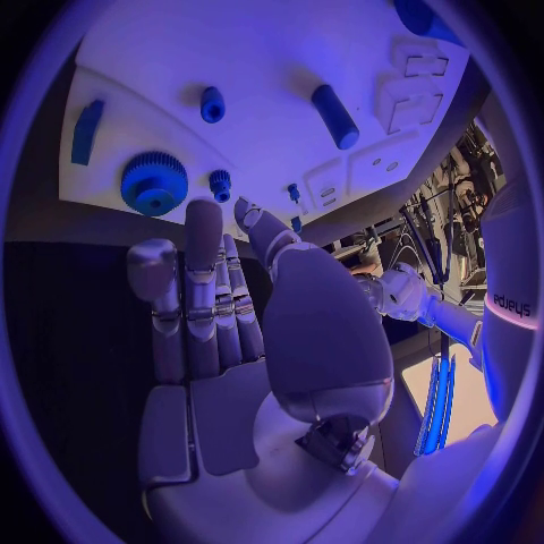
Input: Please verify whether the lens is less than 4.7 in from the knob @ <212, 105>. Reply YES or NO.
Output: YES
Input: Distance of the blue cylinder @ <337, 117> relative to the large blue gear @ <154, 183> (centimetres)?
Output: About 13.2 cm, straight-line.
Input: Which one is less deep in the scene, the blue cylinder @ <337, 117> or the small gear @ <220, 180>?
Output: It looks like the blue cylinder is nearer.
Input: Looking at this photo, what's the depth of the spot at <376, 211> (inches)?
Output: Somewhere near 16.3 in.
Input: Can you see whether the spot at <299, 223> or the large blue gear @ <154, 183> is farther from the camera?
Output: The spot at <299, 223> sits farther back.
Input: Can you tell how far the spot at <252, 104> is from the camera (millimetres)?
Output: 75 mm or so.
